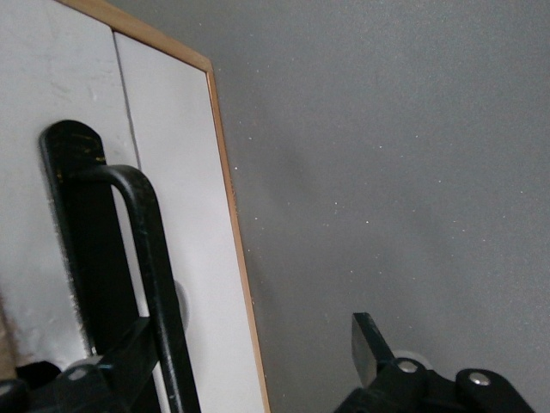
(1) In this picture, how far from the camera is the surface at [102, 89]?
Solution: about 6.4 inches
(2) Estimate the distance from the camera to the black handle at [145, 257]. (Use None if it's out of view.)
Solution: about 5.3 inches
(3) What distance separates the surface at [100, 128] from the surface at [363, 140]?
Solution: about 7.1 inches
